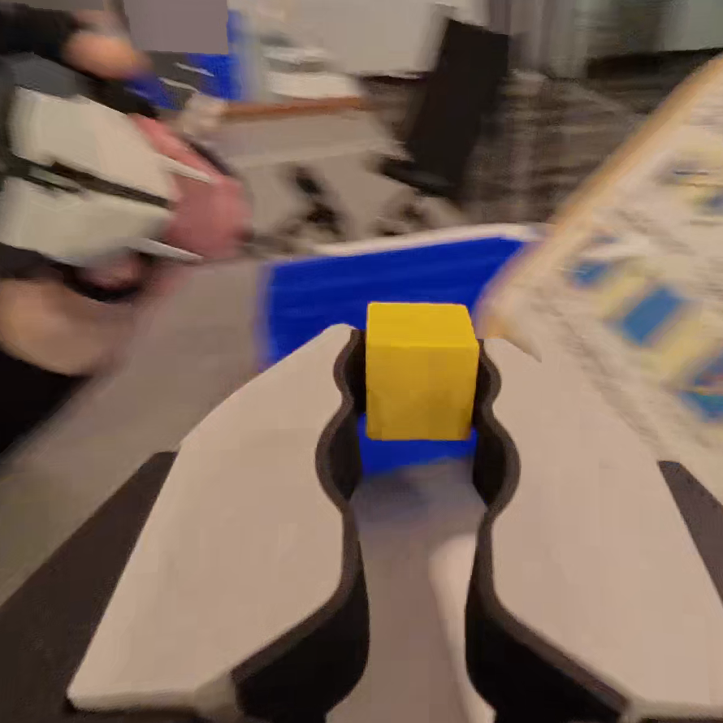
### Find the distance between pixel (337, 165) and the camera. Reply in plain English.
The range from the camera to pixel (337, 165) is 1.576 meters.

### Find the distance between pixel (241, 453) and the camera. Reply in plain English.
The range from the camera to pixel (241, 453) is 0.096 meters.

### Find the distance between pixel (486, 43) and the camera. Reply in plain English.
The range from the camera to pixel (486, 43) is 1.319 meters.

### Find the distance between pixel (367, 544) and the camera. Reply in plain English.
The range from the camera to pixel (367, 544) is 0.471 meters.

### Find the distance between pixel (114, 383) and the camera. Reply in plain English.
The range from the camera to pixel (114, 383) is 0.653 meters.

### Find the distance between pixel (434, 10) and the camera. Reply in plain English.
The range from the camera to pixel (434, 10) is 5.030 meters.

